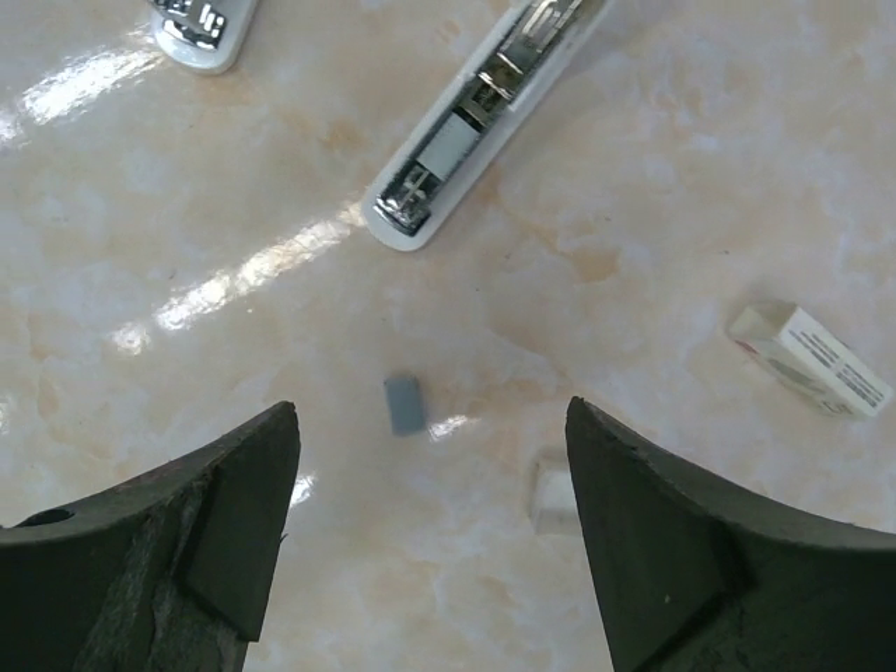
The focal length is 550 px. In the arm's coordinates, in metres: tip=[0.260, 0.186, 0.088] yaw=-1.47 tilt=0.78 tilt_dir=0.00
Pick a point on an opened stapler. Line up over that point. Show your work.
Opened stapler: at (476, 126)
Where the gripper would land: (418, 371)
Error right in the picture ~ 0.018 m
Error up in the picture ~ 0.090 m
Picture right, in the arm's axes = (cos(yaw), sin(yaw)) = (cos(-1.47), sin(-1.47)) = (0.101, -0.995)
Picture up, in the arm's axes = (-sin(yaw), cos(yaw)) = (0.995, 0.101)
Move = error right * picture right + error up * picture up = 0.018 * (0.101, -0.995) + 0.090 * (0.995, 0.101) = (0.091, -0.009) m
Goal = tip + move = (0.260, 0.186) + (0.091, -0.009) = (0.351, 0.177) m
Distance to move = sqrt(0.091**2 + (-0.009)**2) = 0.091 m
Lined up already (within 0.02 m)? 0.091 >= 0.02, so no
